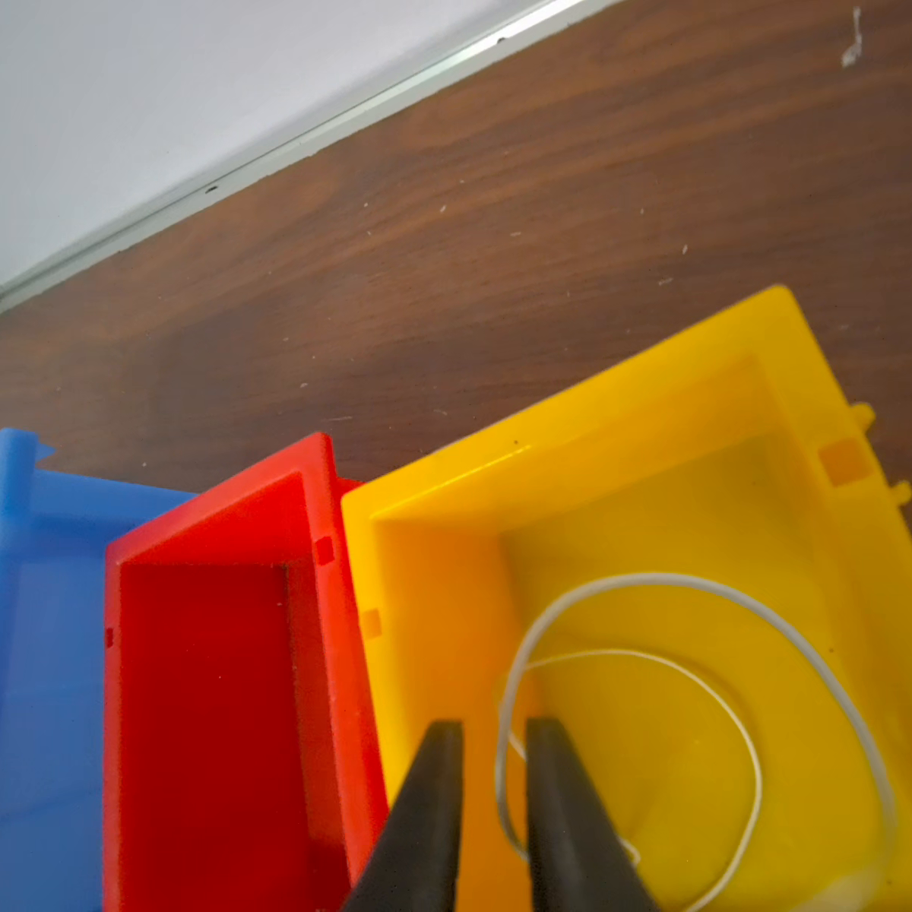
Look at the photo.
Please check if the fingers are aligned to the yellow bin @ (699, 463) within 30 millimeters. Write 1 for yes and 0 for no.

0

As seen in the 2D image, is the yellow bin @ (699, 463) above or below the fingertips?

above

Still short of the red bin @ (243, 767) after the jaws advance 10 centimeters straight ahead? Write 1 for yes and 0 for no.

0

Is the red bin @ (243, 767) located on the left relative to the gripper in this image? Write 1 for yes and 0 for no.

1

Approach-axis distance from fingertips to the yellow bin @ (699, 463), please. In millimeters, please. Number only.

91

